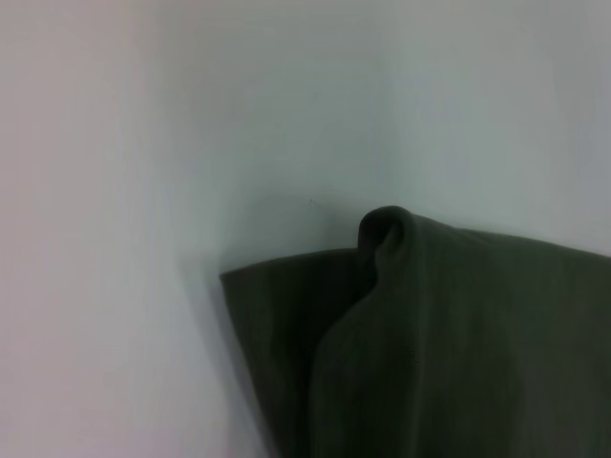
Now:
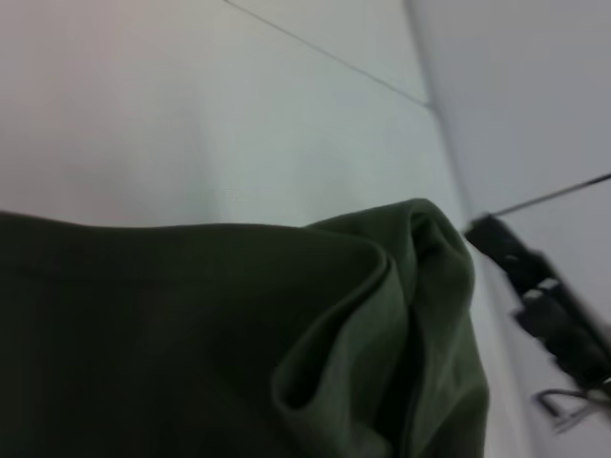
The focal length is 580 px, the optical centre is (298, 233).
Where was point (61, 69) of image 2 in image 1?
[553, 52]
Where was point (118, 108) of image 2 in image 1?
[589, 88]
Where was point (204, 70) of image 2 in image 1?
out of view
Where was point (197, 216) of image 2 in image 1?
out of view
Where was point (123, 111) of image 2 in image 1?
[592, 90]
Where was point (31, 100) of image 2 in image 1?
[538, 79]
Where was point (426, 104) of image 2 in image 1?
out of view
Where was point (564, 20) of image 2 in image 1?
out of view
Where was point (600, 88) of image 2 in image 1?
out of view
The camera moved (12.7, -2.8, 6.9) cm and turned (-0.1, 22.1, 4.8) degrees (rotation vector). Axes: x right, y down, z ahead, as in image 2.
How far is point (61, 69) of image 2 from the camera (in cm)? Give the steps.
Same point in image 1: (553, 52)
Lens distortion: small
Without the rotation = (553, 52) rotated by (0.1, -22.1, -4.8) degrees = (300, 55)
Disparity in x = 300 − 61 = 239 px
Pixels from centre = 300 − 298 = 2 px
Depth = (focal length × move right − pixels from centre × move ahead) / disparity = (580 × 12.7 − 2 × 6.9) / 239 = (7366 − 13.8) / 239 = 7352.2 / 239 = 30.8 cm
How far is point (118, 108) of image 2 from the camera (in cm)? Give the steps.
Same point in image 1: (589, 88)
Lens distortion: small
Without the rotation = (589, 88) rotated by (0.1, -22.1, -4.8) degrees = (333, 89)
Disparity in x = 333 − 118 = 215 px
Pixels from centre = 333 − 298 = 35 px
Depth = (focal length × move right − pixels from centre × move ahead) / disparity = (580 × 12.7 − 35 × 6.9) / 215 = (7366 − 241.5) / 215 = 7124.5 / 215 = 33.1 cm
